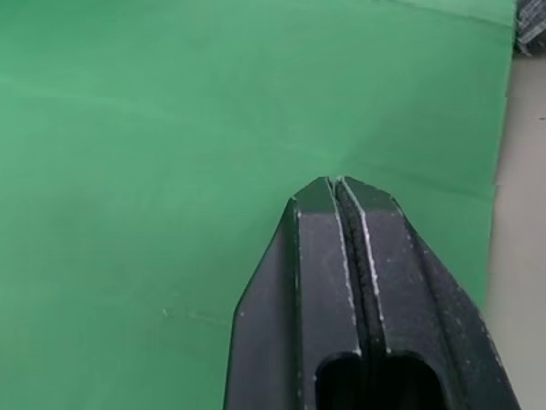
| depth at the spot at (246, 336) | 63 mm |
| depth reading for the spot at (471, 151) | 107 mm |
| the spot at (246, 336) distance from the spot at (103, 252) | 47 mm |
| the spot at (103, 252) camera distance | 100 mm |
| more remote of the spot at (412, 25) and the spot at (137, 273) | the spot at (412, 25) |
